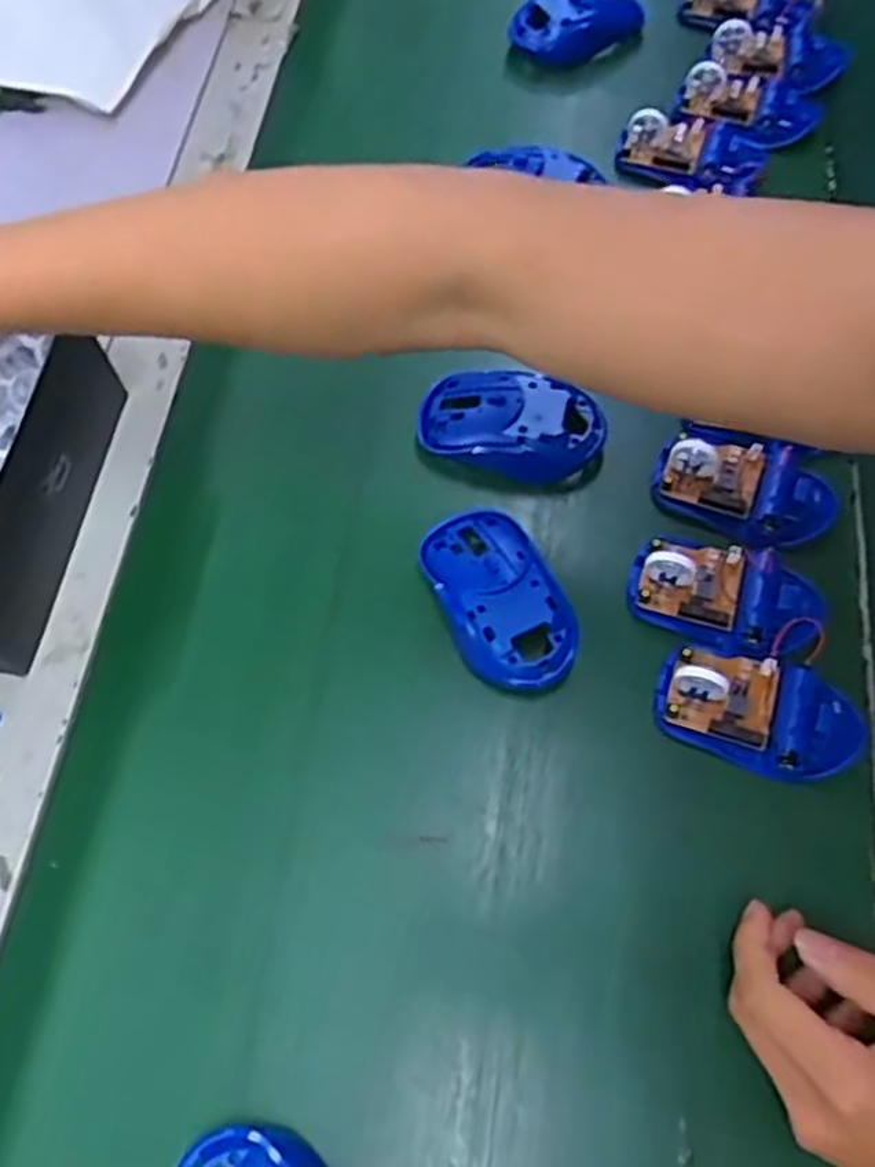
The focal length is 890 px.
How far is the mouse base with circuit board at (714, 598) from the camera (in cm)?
47.1
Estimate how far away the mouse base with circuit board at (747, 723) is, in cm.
44.9
